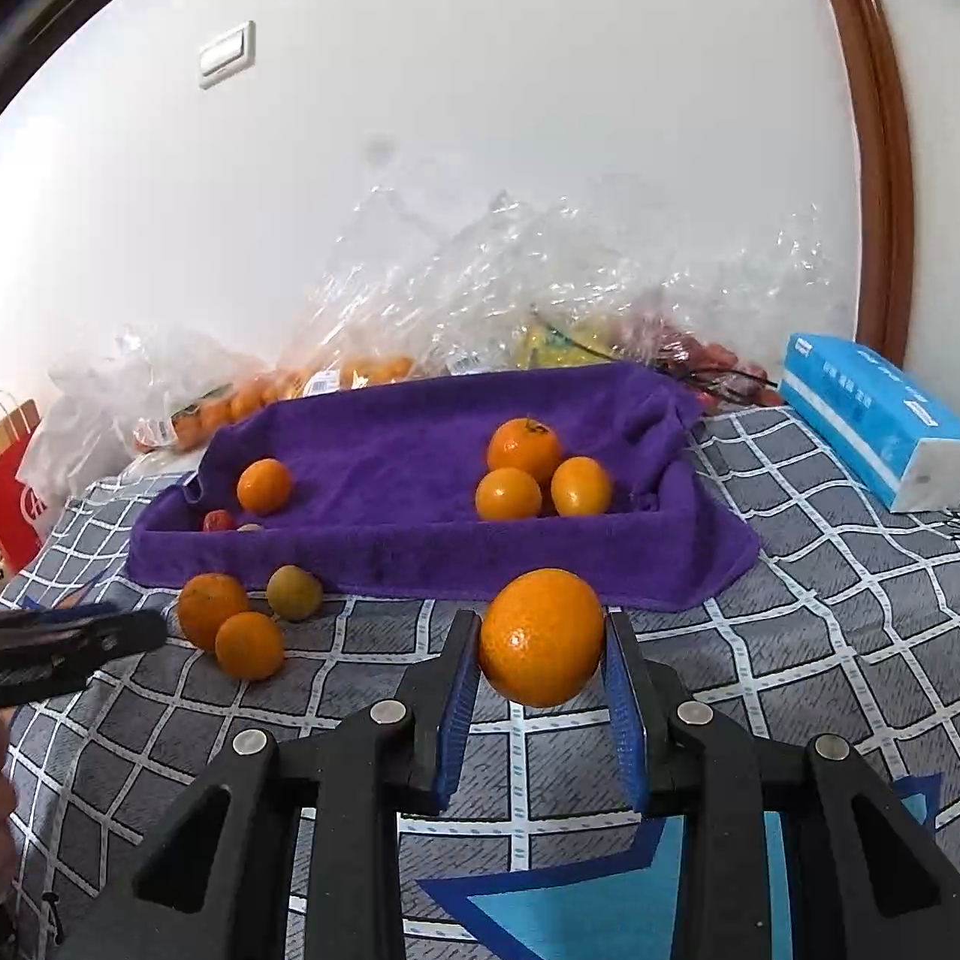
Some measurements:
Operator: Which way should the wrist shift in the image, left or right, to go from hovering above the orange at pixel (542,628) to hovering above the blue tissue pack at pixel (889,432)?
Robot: right
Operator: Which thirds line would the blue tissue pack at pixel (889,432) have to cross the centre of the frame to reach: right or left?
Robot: left
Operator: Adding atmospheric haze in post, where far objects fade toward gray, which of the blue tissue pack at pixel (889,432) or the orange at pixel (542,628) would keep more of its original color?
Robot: the orange
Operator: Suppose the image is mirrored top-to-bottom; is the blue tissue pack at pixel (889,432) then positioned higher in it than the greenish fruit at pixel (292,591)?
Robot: no
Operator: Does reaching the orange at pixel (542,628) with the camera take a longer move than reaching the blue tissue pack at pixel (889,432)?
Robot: no
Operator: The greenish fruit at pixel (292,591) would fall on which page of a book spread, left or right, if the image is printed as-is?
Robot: left
